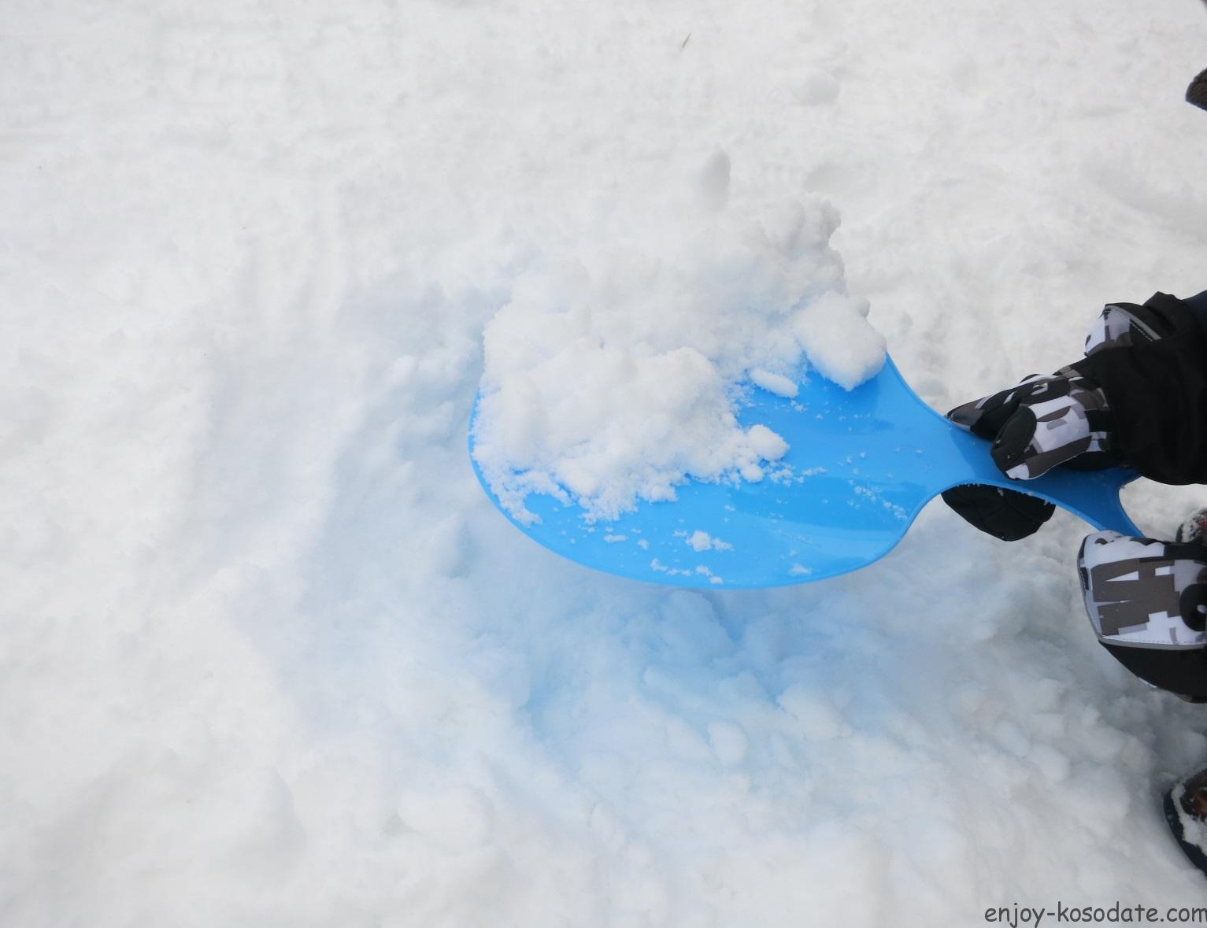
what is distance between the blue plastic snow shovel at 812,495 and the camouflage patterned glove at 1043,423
17.4 centimeters.
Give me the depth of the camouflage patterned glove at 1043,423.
73.4 centimeters.
